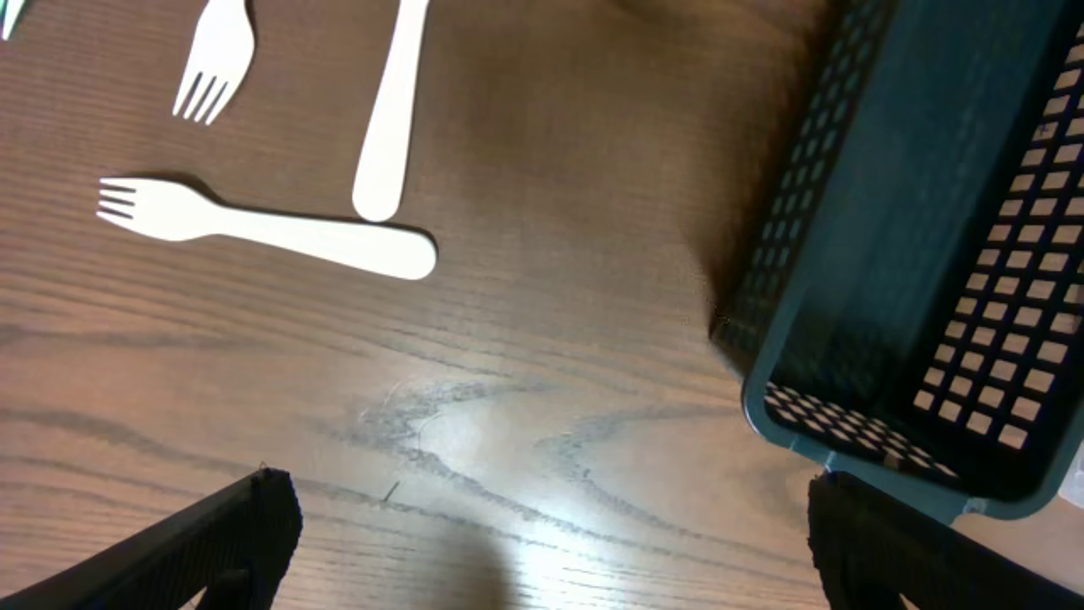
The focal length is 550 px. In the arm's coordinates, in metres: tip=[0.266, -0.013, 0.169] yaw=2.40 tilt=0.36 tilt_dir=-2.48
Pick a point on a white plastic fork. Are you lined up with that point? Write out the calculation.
White plastic fork: pixel (153, 205)
Going straight down, the gripper lands at: (521, 335)
Error right in the picture ≈ -0.174 m
Error up in the picture ≈ 0.061 m
Picture right, in the arm's axes = (cos(yaw), sin(yaw)) = (cos(2.40), sin(2.40)) = (-0.737, 0.675)
Picture up, in the arm's axes = (-sin(yaw), cos(yaw)) = (-0.675, -0.737)
Move = error right × picture right + error up × picture up = -0.174 × (-0.737, 0.675) + 0.061 × (-0.675, -0.737) = (0.087, -0.162) m
Goal = tip + move = (0.266, -0.013) + (0.087, -0.162) = (0.353, -0.175) m
Distance to move = √(0.087² + (-0.162)²) = 0.184 m
Lined up (within 0.02 m)? 0.184 ≥ 0.02, so no
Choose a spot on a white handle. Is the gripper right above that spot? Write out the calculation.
White handle: pixel (385, 251)
Going straight down, the gripper lands at: (521, 335)
Error right in the picture ≈ -0.066 m
Error up in the picture ≈ 0.041 m
Picture right, in the arm's axes = (cos(yaw), sin(yaw)) = (cos(2.40), sin(2.40)) = (-0.737, 0.675)
Picture up, in the arm's axes = (-sin(yaw), cos(yaw)) = (-0.675, -0.737)
Move = error right × picture right + error up × picture up = -0.066 × (-0.737, 0.675) + 0.041 × (-0.675, -0.737) = (0.021, -0.075) m
Goal = tip + move = (0.266, -0.013) + (0.021, -0.075) = (0.287, -0.088) m
Distance to move = √(0.021² + (-0.075)²) = 0.078 m
Lined up (within 0.02 m)? 0.078 ≥ 0.02, so no
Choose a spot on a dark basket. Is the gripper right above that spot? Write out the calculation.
Dark basket: pixel (898, 332)
Going straight down, the gripper lands at: (521, 335)
Error right in the picture ≈ 0.195 m
Error up in the picture ≈ 0.001 m
Picture right, in the arm's axes = (cos(yaw), sin(yaw)) = (cos(2.40), sin(2.40)) = (-0.737, 0.675)
Picture up, in the arm's axes = (-sin(yaw), cos(yaw)) = (-0.675, -0.737)
Move = error right × picture right + error up × picture up = 0.195 × (-0.737, 0.675) + 0.001 × (-0.675, -0.737) = (-0.144, 0.131) m
Goal = tip + move = (0.266, -0.013) + (-0.144, 0.131) = (0.122, 0.118) m
Distance to move = √((-0.144)² + 0.131²) = 0.195 m
Lined up (within 0.02 m)? 0.195 ≥ 0.02, so no
